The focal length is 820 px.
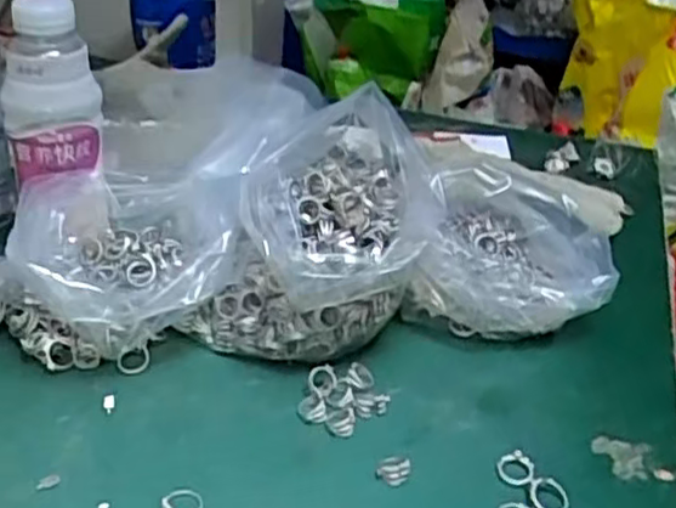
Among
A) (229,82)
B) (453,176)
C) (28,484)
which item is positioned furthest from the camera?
(229,82)

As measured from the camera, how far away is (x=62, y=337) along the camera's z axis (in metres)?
0.54

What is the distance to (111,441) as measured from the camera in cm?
47.9

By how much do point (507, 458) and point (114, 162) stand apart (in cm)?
44.3

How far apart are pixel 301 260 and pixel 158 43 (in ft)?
1.61

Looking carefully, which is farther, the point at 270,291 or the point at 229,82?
the point at 229,82

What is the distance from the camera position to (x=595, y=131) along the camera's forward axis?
65.12 inches

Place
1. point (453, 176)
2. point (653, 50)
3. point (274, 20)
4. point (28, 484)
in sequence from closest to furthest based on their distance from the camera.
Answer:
point (28, 484)
point (453, 176)
point (653, 50)
point (274, 20)

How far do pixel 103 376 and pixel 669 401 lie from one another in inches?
14.23

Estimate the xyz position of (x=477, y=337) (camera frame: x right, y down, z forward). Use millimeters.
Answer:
(97, 58, 584)

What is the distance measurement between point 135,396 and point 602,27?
1343 mm

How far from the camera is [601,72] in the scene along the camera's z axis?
1.61 m

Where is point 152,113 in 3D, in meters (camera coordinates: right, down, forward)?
(-0.195, -0.147, 0.856)

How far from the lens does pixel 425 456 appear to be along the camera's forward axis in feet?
1.60

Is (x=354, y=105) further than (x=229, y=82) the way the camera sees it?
No

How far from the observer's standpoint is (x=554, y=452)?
0.49 metres

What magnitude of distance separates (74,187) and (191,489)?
23.6 centimetres

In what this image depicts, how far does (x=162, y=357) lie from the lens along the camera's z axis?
0.54 meters

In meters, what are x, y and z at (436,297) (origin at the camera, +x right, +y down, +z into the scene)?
(0.071, 0.031, 0.598)

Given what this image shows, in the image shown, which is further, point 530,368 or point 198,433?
point 530,368

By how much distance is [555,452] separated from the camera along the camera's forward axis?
49.3 cm

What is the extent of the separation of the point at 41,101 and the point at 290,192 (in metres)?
0.18

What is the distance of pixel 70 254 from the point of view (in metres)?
0.53
